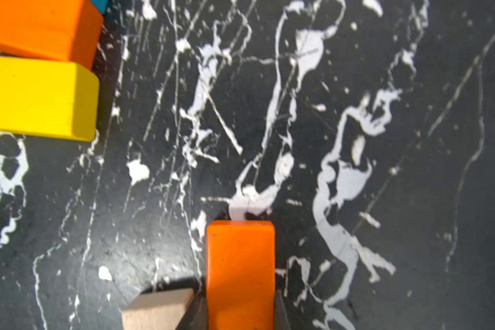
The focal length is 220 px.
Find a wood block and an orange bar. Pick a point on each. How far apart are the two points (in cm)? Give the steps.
Wood block: pixel (31, 97), depth ~ 9.5 cm
Orange bar: pixel (240, 241), depth ~ 8.6 cm
Difference in the image plane ~ 10.9 cm
Depth difference = 9.5 - 8.6 = 0.9 cm
Straight-line distance = sqrt(difference in the image plane**2 + depth difference**2) = sqrt(10.9**2 + 0.9**2) = 10.9 cm
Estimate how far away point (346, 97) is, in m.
0.10
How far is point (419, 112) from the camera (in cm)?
10.0
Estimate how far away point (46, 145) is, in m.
0.11
